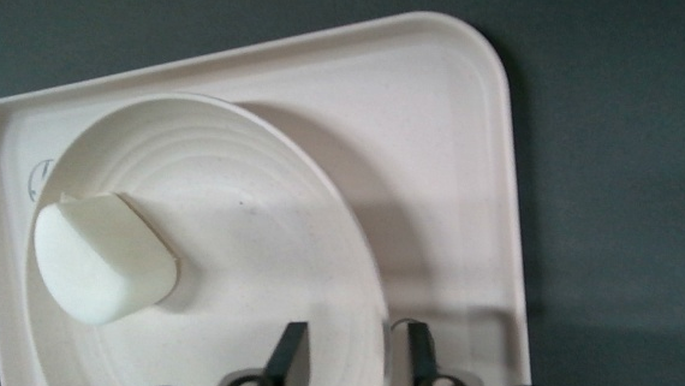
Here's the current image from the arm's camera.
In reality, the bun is 5.8 cm wide.
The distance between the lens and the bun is 19.3 cm.
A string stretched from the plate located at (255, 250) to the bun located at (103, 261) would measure 6.2 cm.
